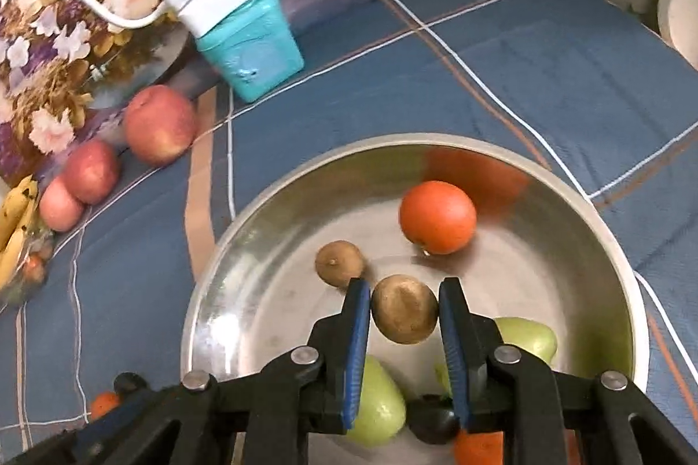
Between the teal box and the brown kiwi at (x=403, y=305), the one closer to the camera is the brown kiwi.
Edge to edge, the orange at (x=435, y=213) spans 3.7 centimeters.
